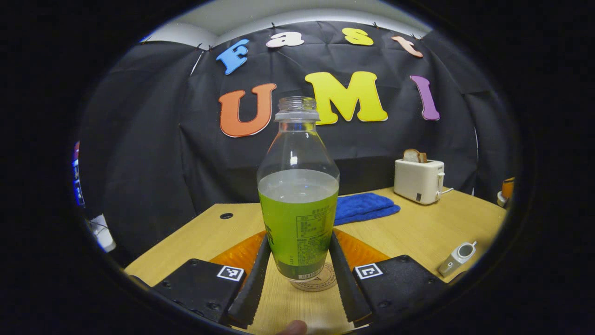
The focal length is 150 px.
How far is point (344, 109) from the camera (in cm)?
51.4
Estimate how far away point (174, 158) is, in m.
0.56
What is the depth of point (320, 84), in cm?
51.4
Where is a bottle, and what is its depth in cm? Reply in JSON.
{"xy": [298, 204], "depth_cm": 8.9}
